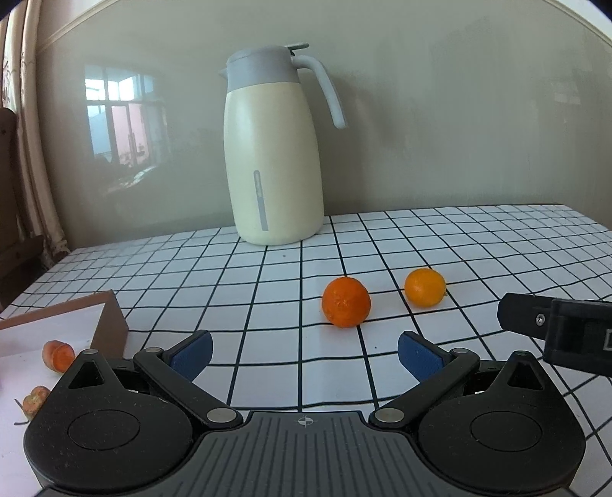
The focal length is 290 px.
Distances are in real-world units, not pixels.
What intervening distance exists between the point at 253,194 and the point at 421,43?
1.361ft

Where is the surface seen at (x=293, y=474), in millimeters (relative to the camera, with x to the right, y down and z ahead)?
(-2, 40, 43)

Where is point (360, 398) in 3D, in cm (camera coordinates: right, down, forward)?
(3.4, 8.5, 16.3)

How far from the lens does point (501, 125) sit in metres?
0.424

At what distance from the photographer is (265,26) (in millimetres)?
364

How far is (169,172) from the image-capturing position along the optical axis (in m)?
0.476

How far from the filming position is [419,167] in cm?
47.2

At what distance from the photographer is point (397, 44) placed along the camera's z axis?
0.374m

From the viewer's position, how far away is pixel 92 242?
0.533m

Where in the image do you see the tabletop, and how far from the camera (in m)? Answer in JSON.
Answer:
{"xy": [497, 244], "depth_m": 0.325}

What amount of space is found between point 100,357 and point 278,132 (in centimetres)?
32.1

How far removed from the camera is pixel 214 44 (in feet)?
1.233

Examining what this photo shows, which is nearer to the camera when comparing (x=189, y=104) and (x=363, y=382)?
(x=363, y=382)

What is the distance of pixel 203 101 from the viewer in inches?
16.62

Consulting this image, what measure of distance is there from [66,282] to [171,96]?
37.5 cm

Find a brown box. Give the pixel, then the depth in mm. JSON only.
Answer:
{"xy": [109, 321], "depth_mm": 196}

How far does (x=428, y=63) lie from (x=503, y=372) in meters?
0.530

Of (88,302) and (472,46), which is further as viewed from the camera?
(472,46)

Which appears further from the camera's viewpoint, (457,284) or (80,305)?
(457,284)

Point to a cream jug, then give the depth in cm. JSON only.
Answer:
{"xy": [274, 161], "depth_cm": 33.9}
